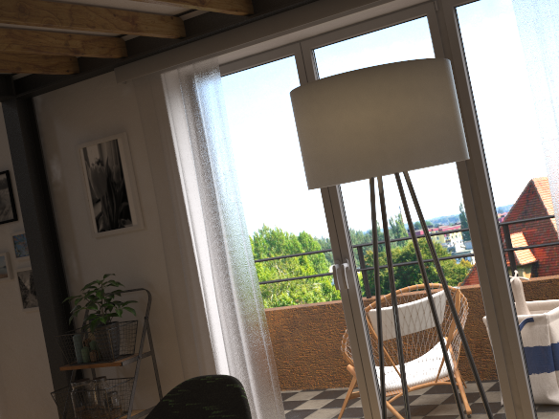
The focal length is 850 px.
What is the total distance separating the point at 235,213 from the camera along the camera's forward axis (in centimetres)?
461

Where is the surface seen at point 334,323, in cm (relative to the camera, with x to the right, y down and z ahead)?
(30, 62, 463)

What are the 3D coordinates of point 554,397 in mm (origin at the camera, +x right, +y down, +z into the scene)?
(1306, 892, 4008)

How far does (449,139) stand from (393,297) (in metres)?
0.45

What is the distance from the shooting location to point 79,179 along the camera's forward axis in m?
5.25

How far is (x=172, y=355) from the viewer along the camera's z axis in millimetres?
4990

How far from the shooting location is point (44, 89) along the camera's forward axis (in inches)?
202

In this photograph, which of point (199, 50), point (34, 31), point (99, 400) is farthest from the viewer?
point (99, 400)

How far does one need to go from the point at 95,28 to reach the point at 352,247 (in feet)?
5.64

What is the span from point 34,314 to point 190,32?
2242mm

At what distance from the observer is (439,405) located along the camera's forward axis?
434 centimetres

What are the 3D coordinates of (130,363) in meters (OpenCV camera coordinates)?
(-0.89, 0.92, 5.18)

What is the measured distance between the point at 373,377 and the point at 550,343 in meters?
0.98

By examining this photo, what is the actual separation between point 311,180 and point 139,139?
9.24ft

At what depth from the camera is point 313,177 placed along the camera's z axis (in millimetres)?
2282

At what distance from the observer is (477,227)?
4.11 m

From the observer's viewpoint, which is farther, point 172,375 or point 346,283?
point 172,375

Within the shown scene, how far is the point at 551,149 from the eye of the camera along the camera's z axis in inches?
142

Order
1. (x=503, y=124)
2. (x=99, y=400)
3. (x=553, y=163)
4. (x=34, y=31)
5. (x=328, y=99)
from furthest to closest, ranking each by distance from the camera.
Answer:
(x=99, y=400) → (x=34, y=31) → (x=503, y=124) → (x=553, y=163) → (x=328, y=99)

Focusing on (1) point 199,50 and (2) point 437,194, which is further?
(1) point 199,50

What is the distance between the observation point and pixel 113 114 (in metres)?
5.04

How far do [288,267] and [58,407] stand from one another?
1.74 m

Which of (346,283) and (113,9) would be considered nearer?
(113,9)
